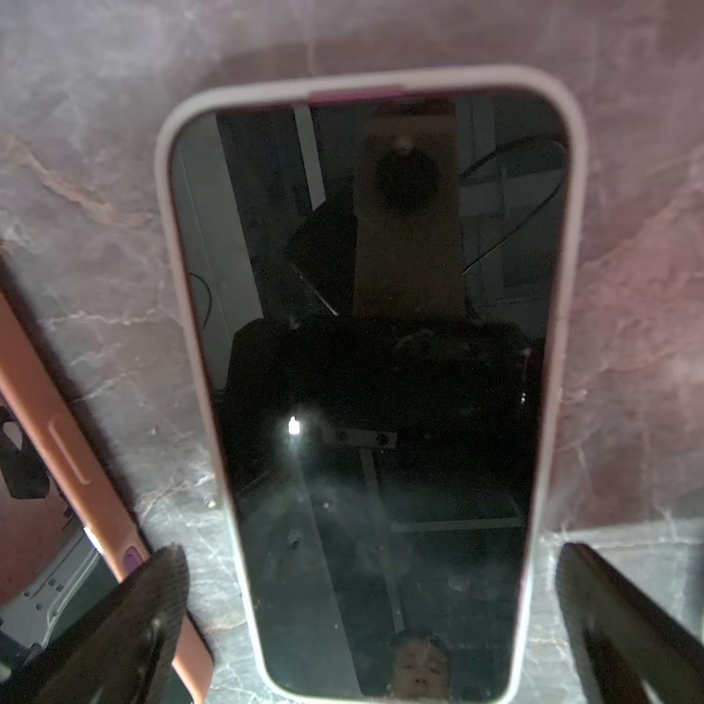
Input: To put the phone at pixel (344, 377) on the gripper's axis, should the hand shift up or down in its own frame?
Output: Up.
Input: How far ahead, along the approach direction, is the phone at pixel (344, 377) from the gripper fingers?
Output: 9 millimetres.
